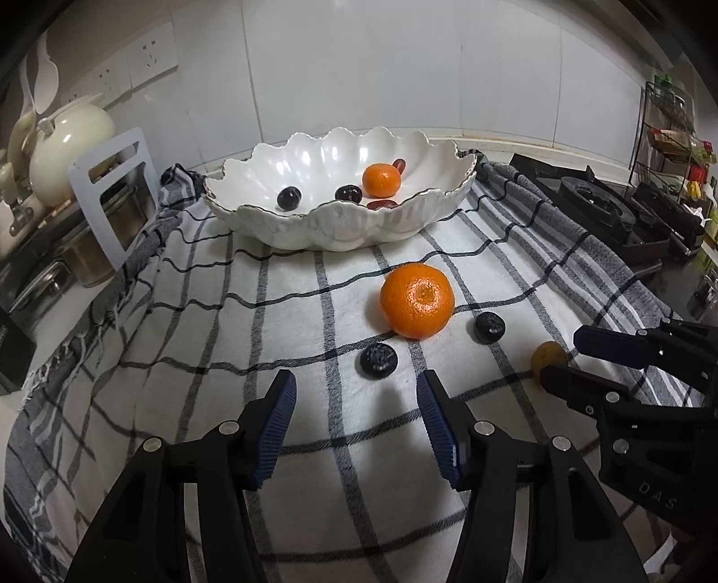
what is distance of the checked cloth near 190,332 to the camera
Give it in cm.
Its depth is about 18.6 centimetres.
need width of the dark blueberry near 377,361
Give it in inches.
0.8 inches wide.
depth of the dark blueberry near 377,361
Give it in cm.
Depth: 15.0 centimetres.
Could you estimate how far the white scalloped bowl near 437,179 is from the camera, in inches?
Estimated at 11.3 inches.
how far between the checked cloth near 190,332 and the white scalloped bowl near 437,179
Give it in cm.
Somewhere around 29.7 centimetres.
